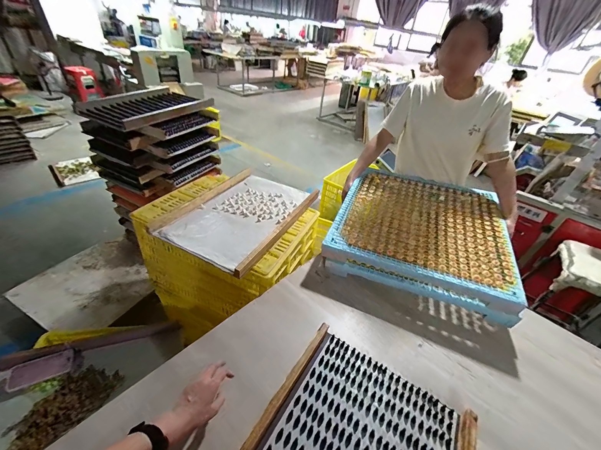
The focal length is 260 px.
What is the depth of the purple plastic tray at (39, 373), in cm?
85.5
